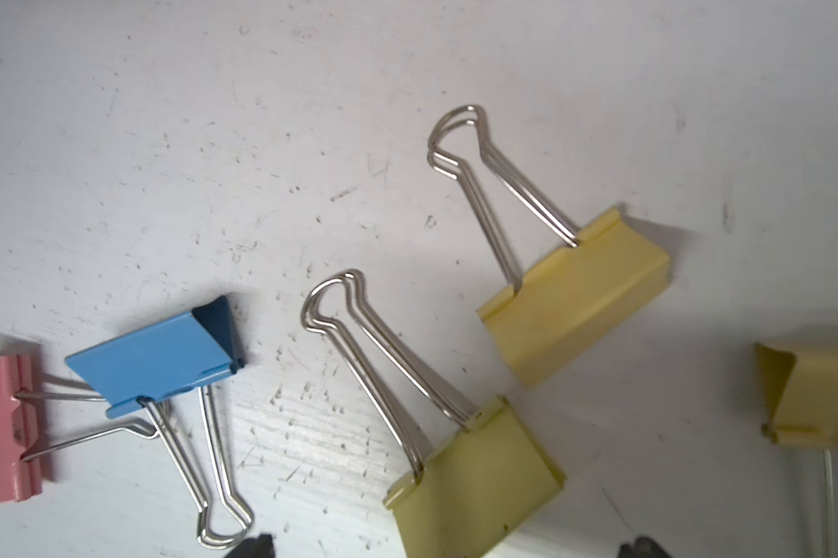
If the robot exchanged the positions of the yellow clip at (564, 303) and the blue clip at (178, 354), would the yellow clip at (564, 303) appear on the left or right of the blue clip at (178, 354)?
Left
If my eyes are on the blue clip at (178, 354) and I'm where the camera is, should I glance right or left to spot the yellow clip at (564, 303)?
Right
